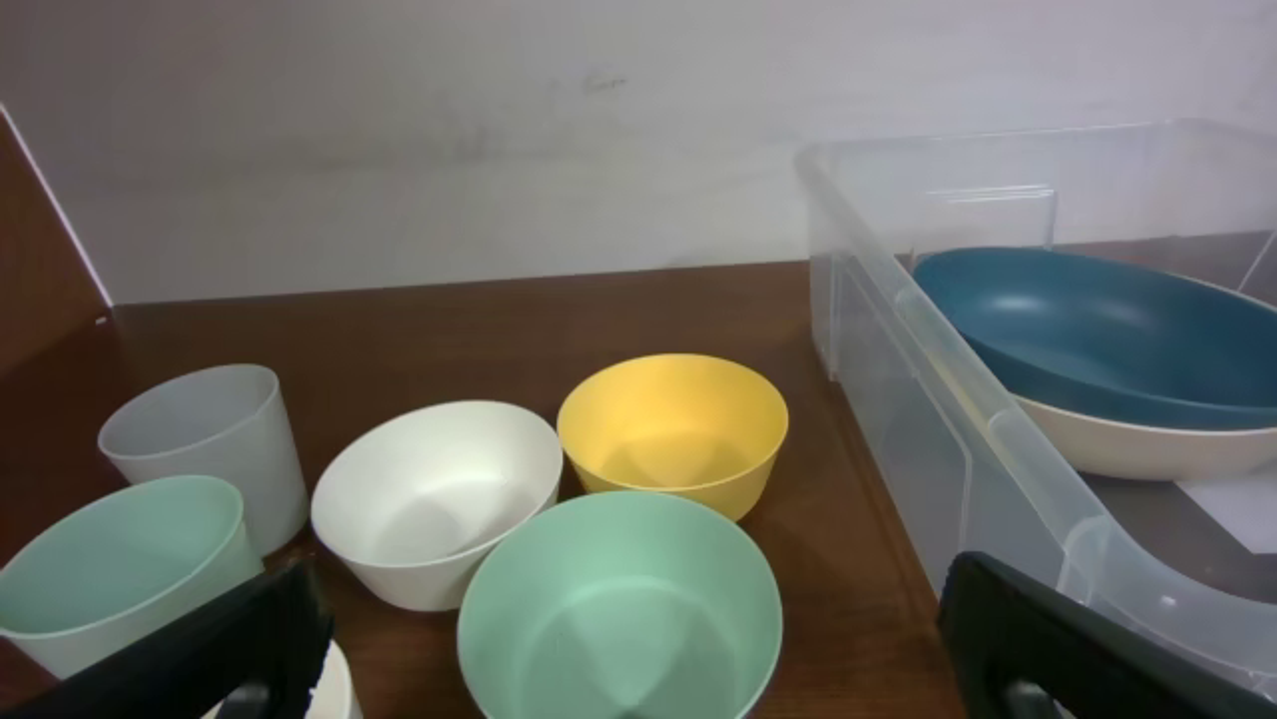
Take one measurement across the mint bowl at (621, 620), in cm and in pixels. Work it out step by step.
Actual size ≈ 12.0 cm
Edges: (461, 606), (781, 606)
Size in pixels = 781 - 461 = 320 px
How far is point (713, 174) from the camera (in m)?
0.58
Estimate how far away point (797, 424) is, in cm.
40.0
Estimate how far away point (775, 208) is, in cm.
59.4
